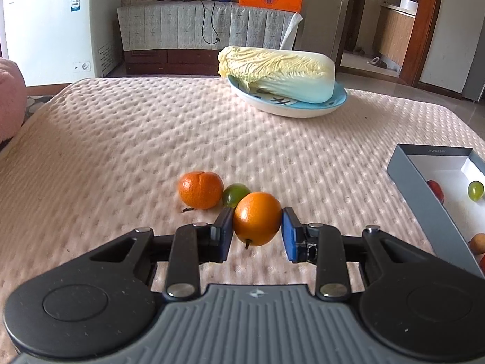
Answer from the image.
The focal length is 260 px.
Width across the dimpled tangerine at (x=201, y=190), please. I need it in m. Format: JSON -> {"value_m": 0.040}
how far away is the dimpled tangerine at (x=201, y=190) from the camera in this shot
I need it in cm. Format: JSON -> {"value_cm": 21.0}
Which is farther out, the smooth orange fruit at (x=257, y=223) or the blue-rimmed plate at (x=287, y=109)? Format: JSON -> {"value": "blue-rimmed plate"}
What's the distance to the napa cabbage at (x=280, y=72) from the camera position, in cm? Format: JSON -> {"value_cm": 38.4}
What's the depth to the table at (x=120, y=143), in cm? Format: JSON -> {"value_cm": 28.6}
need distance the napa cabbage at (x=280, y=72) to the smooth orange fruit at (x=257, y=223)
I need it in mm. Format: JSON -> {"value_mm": 302}
